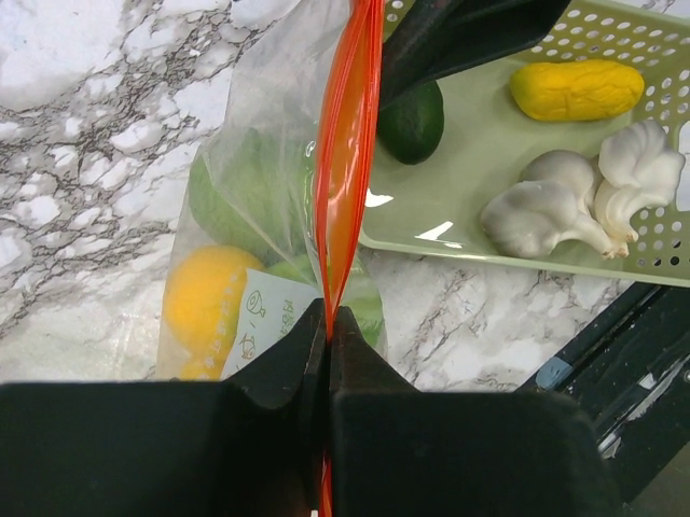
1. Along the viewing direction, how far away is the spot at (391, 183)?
about 361 mm
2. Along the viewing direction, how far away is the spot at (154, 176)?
about 335 mm
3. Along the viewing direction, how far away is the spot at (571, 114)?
about 367 mm
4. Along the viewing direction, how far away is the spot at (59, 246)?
about 321 mm
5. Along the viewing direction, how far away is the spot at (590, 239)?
about 340 mm
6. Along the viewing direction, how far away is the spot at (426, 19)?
about 115 mm
